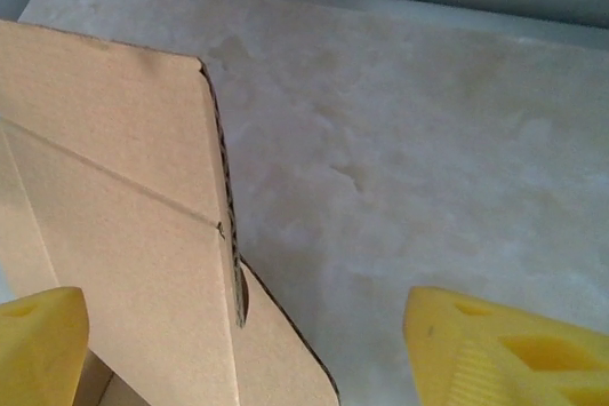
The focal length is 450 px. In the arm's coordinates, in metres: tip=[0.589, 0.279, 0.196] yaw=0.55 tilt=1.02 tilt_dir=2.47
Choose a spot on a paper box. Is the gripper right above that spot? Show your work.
Paper box: at (97, 177)
Spot straight below the gripper: (414, 345)
Gap right in the picture ≈ -0.074 m
Gap up in the picture ≈ 0.052 m
Picture right, in the arm's axes = (cos(yaw), sin(yaw)) = (cos(0.55), sin(0.55)) = (0.853, 0.523)
Picture up, in the arm's axes = (-sin(yaw), cos(yaw)) = (-0.523, 0.853)
Move = gap right × picture right + gap up × picture up = -0.074 × (0.853, 0.523) + 0.052 × (-0.523, 0.853) = (-0.090, 0.006) m
Goal = tip + move = (0.589, 0.279) + (-0.090, 0.006) = (0.499, 0.285) m
Length of the move = √((-0.090)² + 0.006²) = 0.090 m
Lined up (within 0.02 m)? 0.090 ≥ 0.02, so no
